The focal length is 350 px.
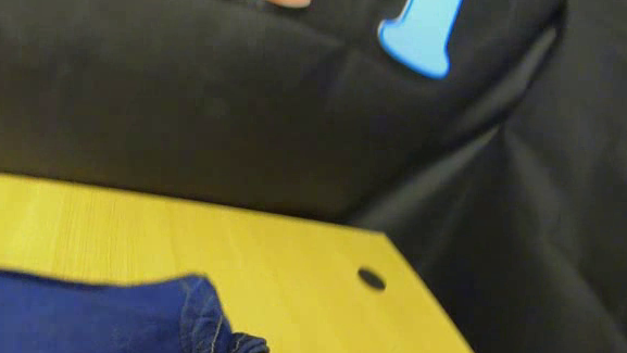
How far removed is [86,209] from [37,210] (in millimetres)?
63

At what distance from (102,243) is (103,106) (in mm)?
177

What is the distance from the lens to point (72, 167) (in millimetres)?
356

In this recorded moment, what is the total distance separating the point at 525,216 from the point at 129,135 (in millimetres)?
626

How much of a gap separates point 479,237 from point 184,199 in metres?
0.53

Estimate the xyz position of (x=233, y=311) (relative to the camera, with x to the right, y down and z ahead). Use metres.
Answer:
(-0.081, 0.160, 0.332)

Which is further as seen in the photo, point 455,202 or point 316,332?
point 455,202

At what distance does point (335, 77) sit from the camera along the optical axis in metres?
0.43

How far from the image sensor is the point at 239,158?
447 millimetres

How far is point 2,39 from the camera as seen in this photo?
0.23 metres

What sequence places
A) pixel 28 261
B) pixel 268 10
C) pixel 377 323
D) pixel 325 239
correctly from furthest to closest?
1. pixel 325 239
2. pixel 377 323
3. pixel 268 10
4. pixel 28 261

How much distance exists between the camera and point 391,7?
396mm

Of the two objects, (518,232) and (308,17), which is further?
(518,232)

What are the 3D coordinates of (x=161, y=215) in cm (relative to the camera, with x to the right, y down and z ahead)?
(-19.7, 5.4, 41.8)

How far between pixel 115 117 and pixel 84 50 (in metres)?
0.10

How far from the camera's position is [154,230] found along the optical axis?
1.266 ft

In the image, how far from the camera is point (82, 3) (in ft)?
0.83

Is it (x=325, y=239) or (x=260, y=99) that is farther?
(x=325, y=239)

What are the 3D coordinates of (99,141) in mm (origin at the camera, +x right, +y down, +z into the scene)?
(-246, -57, 353)

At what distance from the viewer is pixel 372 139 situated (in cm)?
51.0

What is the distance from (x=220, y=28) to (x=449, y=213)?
0.53 metres

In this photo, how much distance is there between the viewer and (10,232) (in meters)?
0.26

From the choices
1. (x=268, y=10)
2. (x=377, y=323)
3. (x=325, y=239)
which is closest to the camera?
(x=268, y=10)
